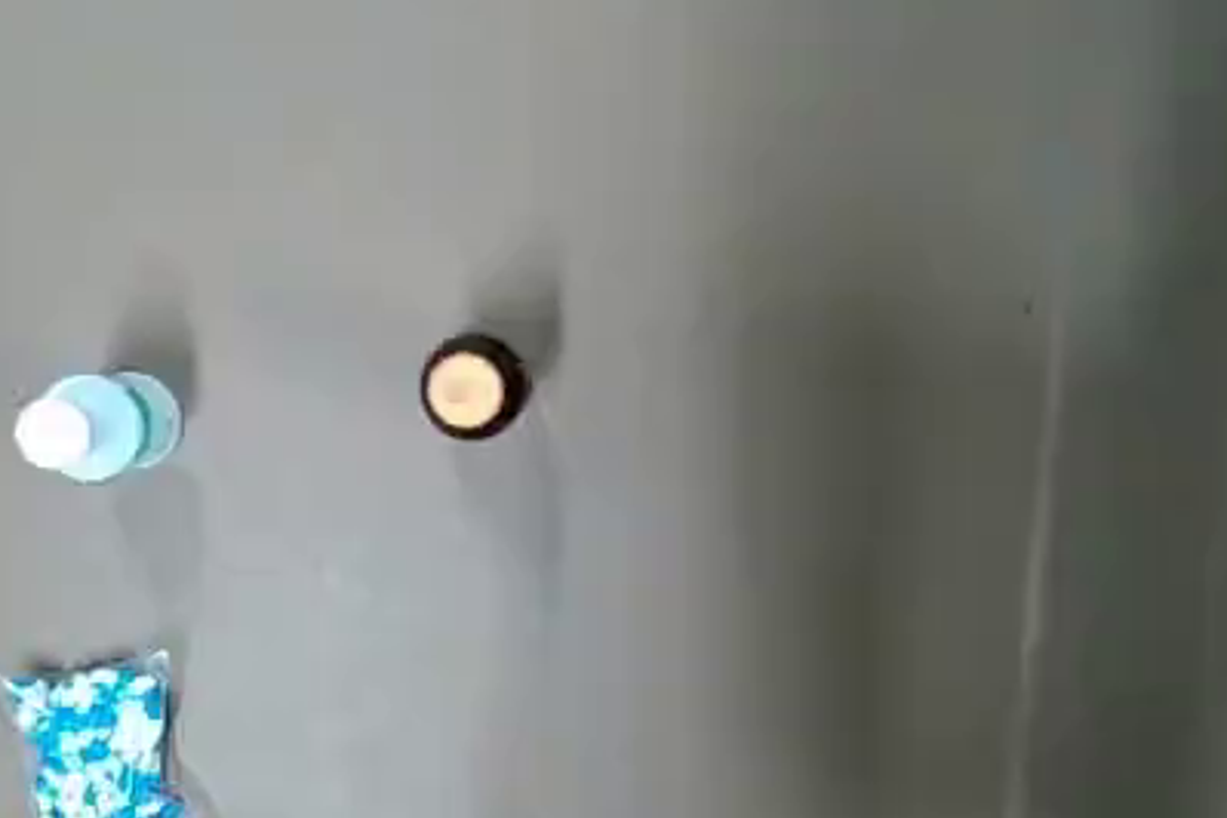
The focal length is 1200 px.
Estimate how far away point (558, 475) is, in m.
0.575
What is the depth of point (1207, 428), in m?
0.550
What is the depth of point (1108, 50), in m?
0.529
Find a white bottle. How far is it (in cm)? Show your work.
Location: (93, 428)
Opposite edges: (99, 376), (99, 481)
Size in pixels = 481 - 376 = 105 px
True size ≈ 4.5 cm
Distance = focal length · true size / size in pixels = 1200 · 4.5 / 105 = 51.4 cm
